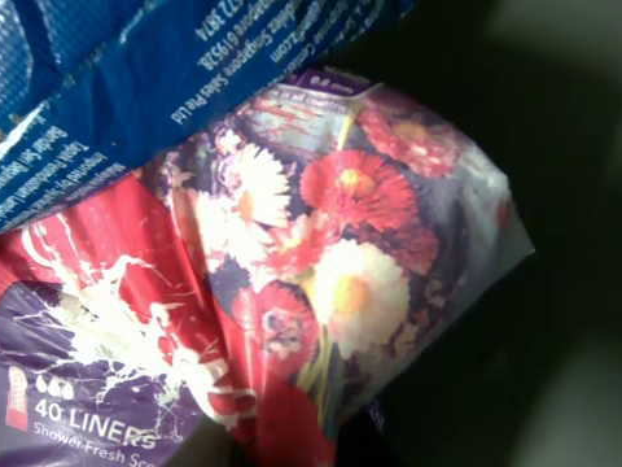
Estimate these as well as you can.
Distance, the spot at (320,439) to the spot at (531,26) (metres)? Tell me briefly.
Somewhere around 0.110 meters.
The spot at (592,95) or the spot at (320,439), farther from camera? Tell me briefly.
Farther: the spot at (592,95)
What depth does the camera see the spot at (311,395) at (metres)? Answer in a sentence.
I'd estimate 0.066 meters.
How far do you reckon the spot at (592,95) is from the spot at (556,42) (metres)? Tell me briefly.
Roughly 0.016 meters.
how far away is the spot at (531,26) from the camera in this shot
Use metres. Tell me briefly.
Estimated at 0.110 meters.
What depth would a depth sensor at the camera report for the spot at (520,71) (metres)? Answer in a sentence.
I'd estimate 0.113 meters.
Is the spot at (556,42) located more distant from the camera compared to the spot at (237,387)?
yes
How far off is the spot at (311,395) from the spot at (520,71) (metres)? Tell me briefly.
About 0.098 meters, straight-line.
